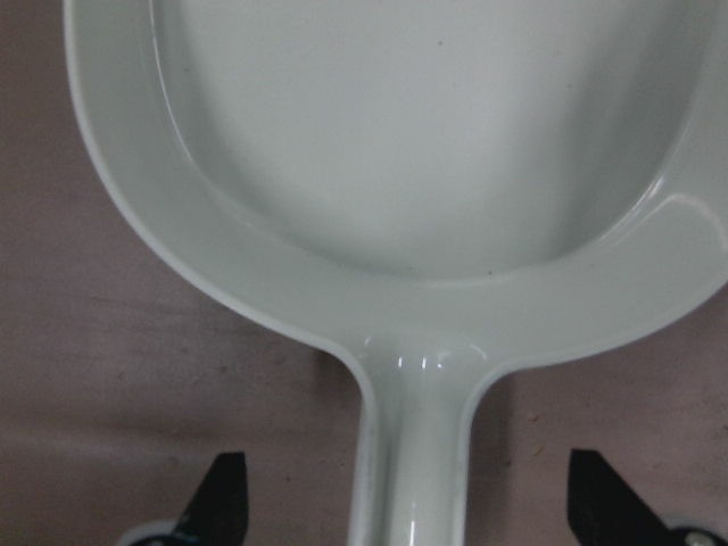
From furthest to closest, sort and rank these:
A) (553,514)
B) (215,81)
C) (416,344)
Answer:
(553,514), (215,81), (416,344)

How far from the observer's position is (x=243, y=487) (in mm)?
144

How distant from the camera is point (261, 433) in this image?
21.0 centimetres

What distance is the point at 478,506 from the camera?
0.216m

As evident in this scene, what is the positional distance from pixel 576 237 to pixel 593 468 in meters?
0.097

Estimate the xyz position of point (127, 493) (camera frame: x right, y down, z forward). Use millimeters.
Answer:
(-95, 88, 211)

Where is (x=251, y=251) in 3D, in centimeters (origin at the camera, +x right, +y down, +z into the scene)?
(-3.9, -0.7, 18.2)

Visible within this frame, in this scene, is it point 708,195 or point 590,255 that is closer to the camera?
point 708,195

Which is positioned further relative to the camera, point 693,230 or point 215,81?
point 215,81

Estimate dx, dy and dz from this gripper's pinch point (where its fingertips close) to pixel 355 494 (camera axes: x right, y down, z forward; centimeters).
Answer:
(-1.6, 3.0, 4.9)

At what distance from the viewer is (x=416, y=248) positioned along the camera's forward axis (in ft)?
0.663

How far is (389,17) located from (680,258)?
12.8cm

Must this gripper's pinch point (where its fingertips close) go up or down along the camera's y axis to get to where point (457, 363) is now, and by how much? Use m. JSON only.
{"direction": "up", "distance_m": 0.033}

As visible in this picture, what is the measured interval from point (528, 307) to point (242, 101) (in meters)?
0.125

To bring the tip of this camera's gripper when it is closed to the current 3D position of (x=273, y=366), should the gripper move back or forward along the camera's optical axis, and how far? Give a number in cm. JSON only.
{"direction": "forward", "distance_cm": 4.7}

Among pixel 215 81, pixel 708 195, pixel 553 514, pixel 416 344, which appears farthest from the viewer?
pixel 553 514

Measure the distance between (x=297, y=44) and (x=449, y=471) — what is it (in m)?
0.152

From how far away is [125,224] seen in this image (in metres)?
0.200

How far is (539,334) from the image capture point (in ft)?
0.503

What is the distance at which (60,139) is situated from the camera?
19.5cm

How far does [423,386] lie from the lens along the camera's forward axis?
5.64 inches

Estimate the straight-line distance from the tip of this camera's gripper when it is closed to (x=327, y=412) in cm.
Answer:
5.7

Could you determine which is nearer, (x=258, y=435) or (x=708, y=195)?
(x=708, y=195)

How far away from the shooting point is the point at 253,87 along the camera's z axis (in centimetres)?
19.3

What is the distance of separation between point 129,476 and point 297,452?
6.8 centimetres

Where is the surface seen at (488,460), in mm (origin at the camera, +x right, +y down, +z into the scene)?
(49, 76, 214)
